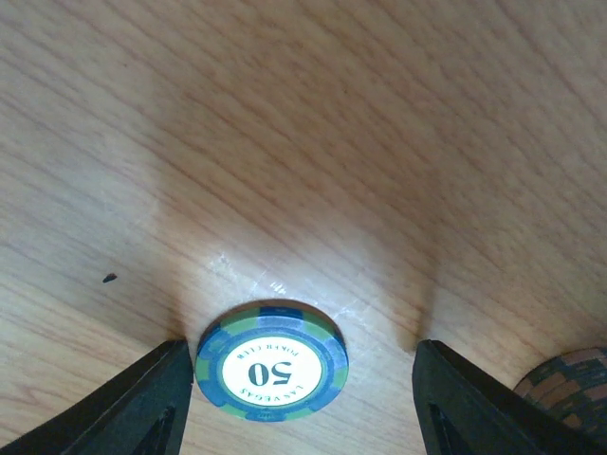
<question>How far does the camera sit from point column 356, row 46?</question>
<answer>Maybe 6.2 centimeters.</answer>
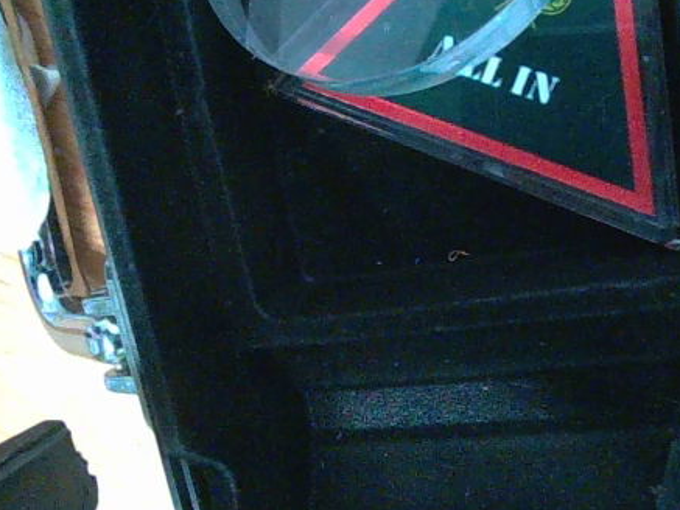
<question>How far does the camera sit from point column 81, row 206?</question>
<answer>Maybe 13.7 centimeters.</answer>
